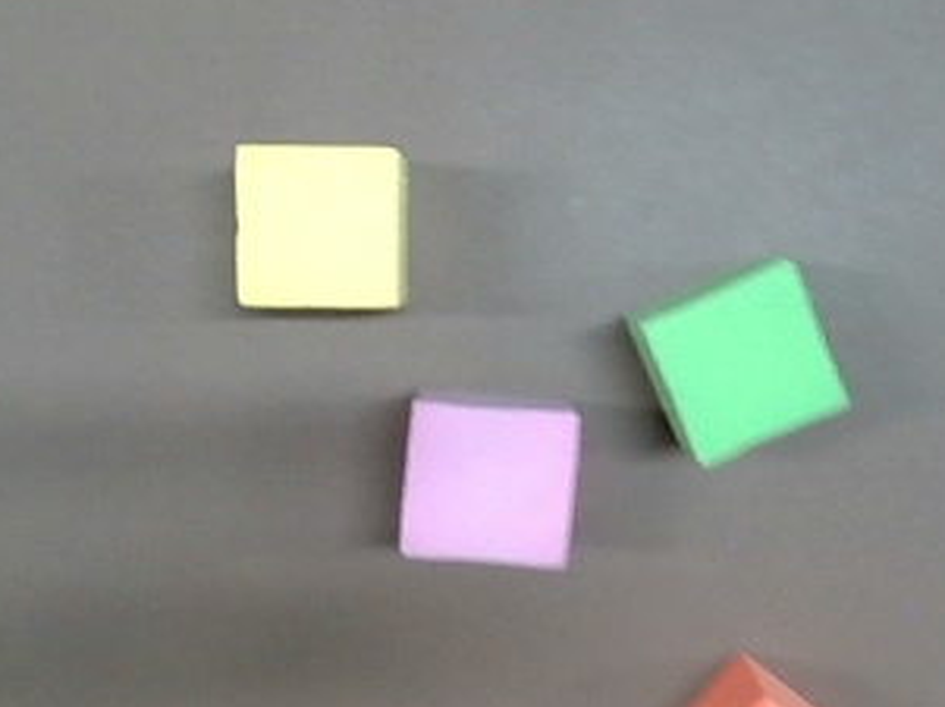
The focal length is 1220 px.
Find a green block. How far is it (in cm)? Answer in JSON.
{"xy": [733, 356], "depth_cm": 44.9}
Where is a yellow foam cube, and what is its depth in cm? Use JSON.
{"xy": [321, 224], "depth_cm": 43.5}
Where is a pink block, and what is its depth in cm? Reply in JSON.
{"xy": [491, 469], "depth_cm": 45.5}
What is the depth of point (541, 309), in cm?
50.8
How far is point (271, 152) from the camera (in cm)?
43.1
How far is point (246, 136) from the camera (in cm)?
50.0
